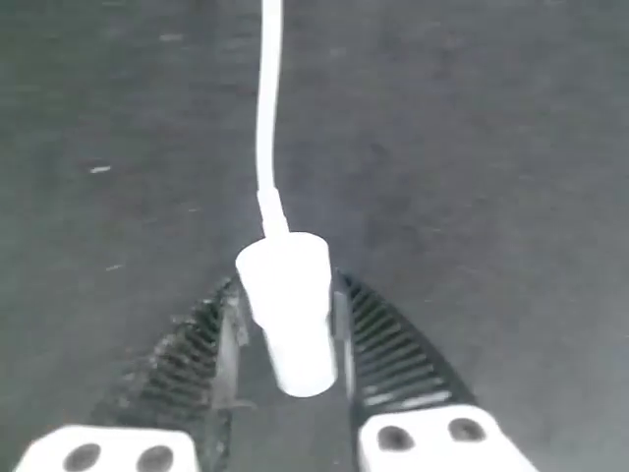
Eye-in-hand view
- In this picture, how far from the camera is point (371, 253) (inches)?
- 7.0 inches or so.
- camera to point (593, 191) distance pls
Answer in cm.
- Close to 19.1 centimetres.
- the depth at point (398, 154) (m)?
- Roughly 0.164 metres from the viewpoint.
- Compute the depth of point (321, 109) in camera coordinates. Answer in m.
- I'd estimate 0.151 metres.
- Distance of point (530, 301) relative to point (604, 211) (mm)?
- Somewhere around 51 millimetres.
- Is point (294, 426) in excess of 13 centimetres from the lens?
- yes
